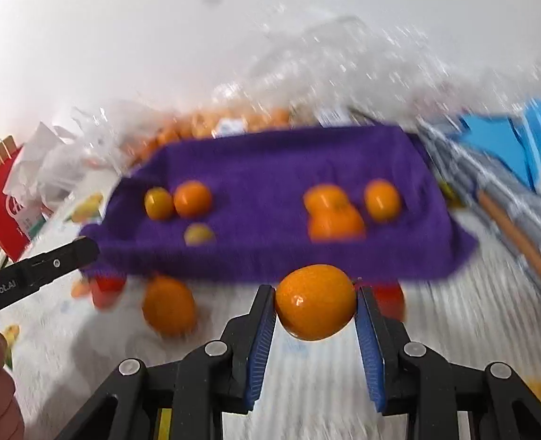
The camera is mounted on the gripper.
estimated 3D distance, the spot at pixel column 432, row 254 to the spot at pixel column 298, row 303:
12.9 cm
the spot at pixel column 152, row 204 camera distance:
29.7 cm
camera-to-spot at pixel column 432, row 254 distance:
18.1 cm
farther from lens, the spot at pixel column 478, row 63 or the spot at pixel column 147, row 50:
The spot at pixel column 147, row 50
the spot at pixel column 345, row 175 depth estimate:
31.1 cm
